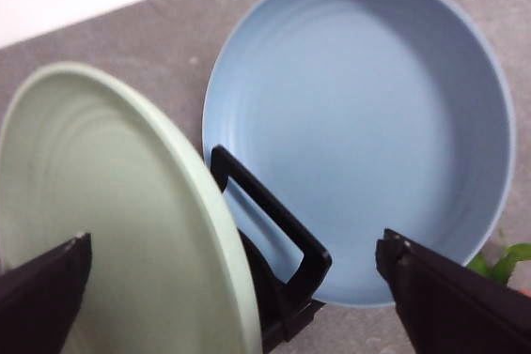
Give me the side offset to the blue plate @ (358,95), measured from the fingertips. Use inches.
Answer: Right: 3.0 inches.
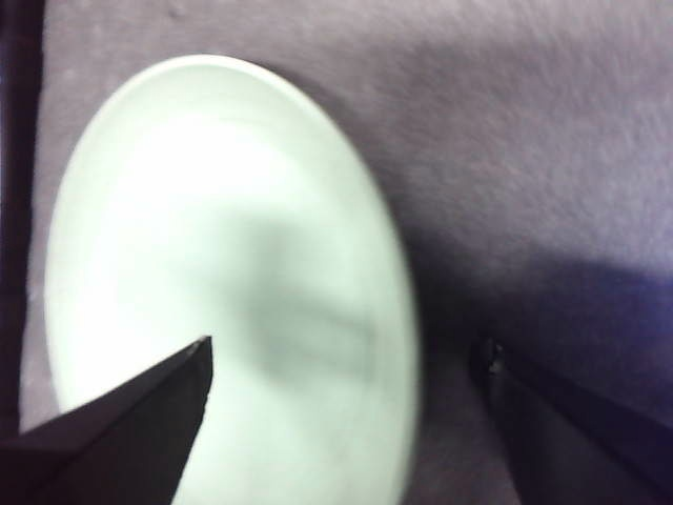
Give me the side offset to the green plate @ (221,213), measured from the fingertips. Use inches.
Answer: Left: 1.9 inches.
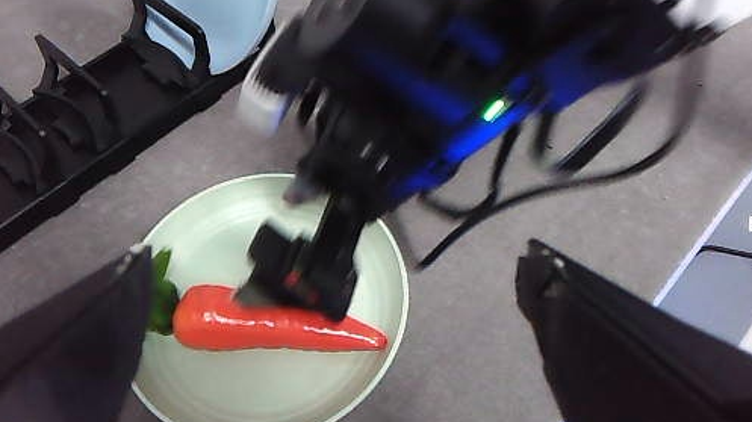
Give me the side offset to the carrot @ (208,321), measured from the fingertips. Use inches.
Answer: Left: 3.3 inches.
